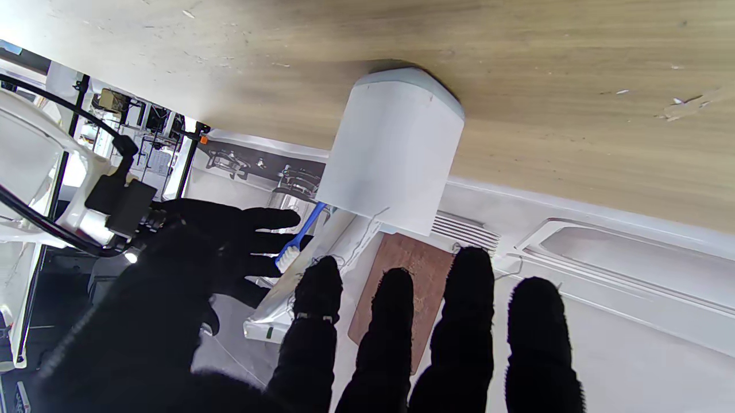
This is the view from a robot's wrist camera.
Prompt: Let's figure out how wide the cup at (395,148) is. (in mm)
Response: 94

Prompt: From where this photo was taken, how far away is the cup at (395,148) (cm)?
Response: 22.4

